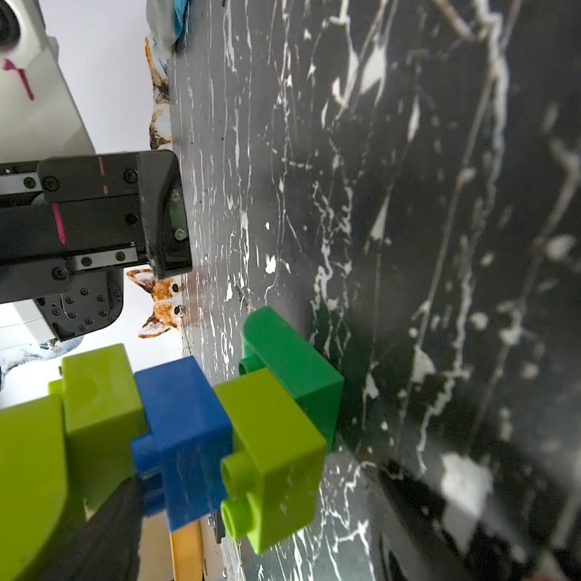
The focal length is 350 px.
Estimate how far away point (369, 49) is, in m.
0.072
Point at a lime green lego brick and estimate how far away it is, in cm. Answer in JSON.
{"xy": [103, 405], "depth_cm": 8.5}
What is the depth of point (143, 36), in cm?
54.7
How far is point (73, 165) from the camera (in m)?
0.171
